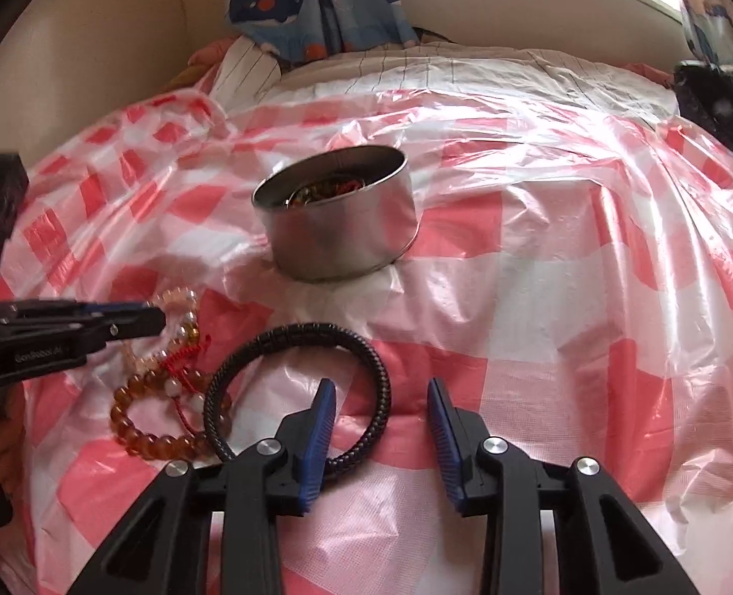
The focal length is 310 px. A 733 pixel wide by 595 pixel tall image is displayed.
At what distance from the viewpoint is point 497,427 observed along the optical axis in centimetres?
9.9

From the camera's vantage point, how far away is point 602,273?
11.0cm

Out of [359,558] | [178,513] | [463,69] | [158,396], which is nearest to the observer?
[178,513]

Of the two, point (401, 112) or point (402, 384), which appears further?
point (401, 112)

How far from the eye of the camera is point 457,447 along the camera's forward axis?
7.6 cm

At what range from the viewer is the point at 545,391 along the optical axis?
10.0 centimetres

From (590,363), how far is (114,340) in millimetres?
231

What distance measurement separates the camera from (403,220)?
173mm

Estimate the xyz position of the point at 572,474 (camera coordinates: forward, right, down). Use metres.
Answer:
(0.058, 0.053, 0.045)

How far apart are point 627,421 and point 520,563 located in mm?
71

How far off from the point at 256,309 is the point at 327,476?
0.100m

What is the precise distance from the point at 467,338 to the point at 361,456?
6.5cm

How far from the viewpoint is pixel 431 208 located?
0.199 m

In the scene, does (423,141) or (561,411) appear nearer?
(561,411)

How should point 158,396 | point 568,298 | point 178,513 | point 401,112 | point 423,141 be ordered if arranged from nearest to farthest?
point 178,513
point 568,298
point 158,396
point 423,141
point 401,112

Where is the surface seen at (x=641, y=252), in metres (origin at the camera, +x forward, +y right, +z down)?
(0.126, 0.157, -0.029)

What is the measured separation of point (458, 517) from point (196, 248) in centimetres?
21.3

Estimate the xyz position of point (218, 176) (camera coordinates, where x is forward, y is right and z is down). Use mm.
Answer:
(267, -147, -120)

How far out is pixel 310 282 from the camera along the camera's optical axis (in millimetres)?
176

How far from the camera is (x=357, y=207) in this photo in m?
0.150

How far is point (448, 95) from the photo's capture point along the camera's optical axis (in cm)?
35.9

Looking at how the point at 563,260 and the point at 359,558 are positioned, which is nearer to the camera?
the point at 359,558

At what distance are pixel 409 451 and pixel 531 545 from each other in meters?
0.067
